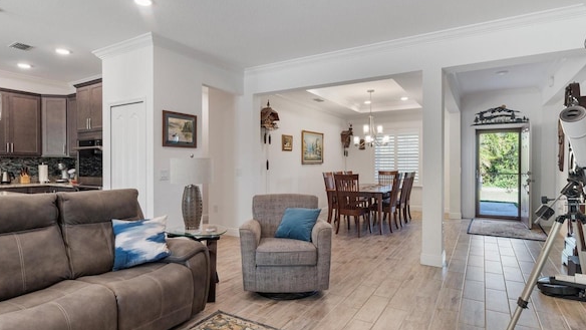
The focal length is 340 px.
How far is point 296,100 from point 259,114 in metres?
1.73

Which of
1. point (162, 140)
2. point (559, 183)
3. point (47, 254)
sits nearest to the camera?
point (47, 254)

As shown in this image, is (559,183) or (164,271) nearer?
(164,271)

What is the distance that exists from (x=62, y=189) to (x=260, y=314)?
4.35m

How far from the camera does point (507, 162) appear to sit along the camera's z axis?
271 inches

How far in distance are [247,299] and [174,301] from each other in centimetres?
80

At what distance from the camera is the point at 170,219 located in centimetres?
405

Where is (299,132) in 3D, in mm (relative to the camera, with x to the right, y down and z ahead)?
(137, -689, 7233)

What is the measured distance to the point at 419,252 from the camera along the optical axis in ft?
14.6

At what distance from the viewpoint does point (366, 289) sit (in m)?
3.18

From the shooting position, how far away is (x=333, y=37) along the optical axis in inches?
154

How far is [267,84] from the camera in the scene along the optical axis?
16.7ft

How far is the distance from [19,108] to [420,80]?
6291 millimetres

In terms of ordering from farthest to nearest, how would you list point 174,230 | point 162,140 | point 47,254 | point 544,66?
point 544,66, point 162,140, point 174,230, point 47,254

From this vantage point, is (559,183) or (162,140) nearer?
(162,140)

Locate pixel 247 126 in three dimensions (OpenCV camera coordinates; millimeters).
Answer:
(-715, -596, 5260)

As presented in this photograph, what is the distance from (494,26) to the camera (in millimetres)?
3511

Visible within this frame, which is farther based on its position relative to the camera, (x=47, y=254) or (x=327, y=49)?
(x=327, y=49)

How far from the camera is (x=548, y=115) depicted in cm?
644

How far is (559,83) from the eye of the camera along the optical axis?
16.5 ft

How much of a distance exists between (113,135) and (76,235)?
2.21 metres

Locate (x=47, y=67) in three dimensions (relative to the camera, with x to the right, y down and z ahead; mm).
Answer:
(-3686, -1462, 5025)

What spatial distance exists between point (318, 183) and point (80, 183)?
4.85 meters
